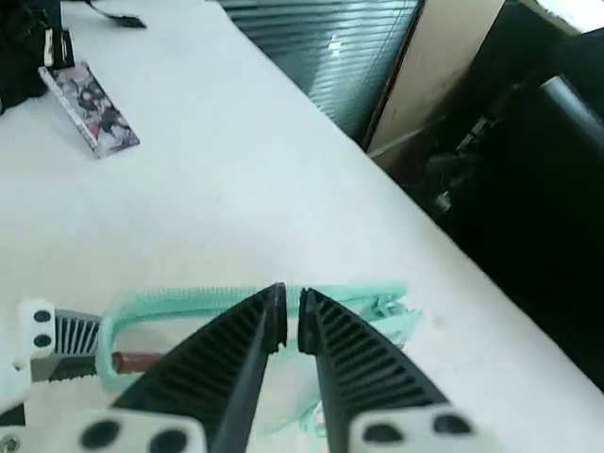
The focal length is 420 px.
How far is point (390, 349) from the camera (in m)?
0.102
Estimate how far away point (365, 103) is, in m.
1.308
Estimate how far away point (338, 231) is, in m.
0.464
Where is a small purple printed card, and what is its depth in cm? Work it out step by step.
Location: (91, 108)
Opposite edges: (64, 70), (119, 151)
Apparent span = sqrt((119 - 64)**2 + (151 - 70)**2) = 98 px
Physical span ~ 9.2 cm
Distance from the camera = focal length * physical span / apparent span = 420 * 9.2 / 98 = 39.4 cm
